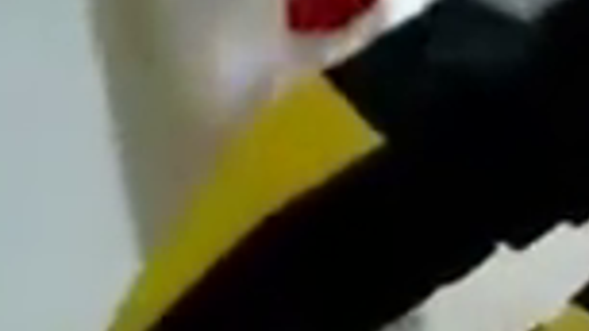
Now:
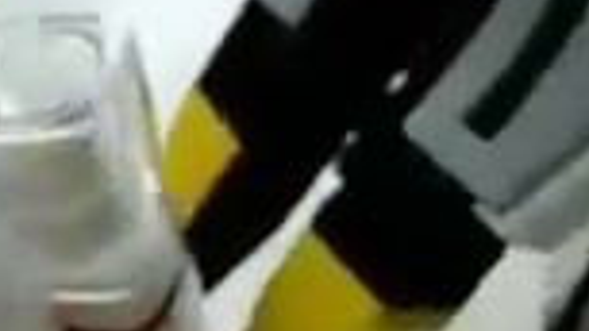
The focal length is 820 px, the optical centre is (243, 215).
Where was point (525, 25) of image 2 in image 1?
moved
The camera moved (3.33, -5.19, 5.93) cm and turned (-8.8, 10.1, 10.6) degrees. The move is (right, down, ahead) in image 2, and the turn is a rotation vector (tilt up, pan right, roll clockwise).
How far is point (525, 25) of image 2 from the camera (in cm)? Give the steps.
Match in image 1: it moved, so can't triangulate
Depth by eye ≈ 10.6 cm
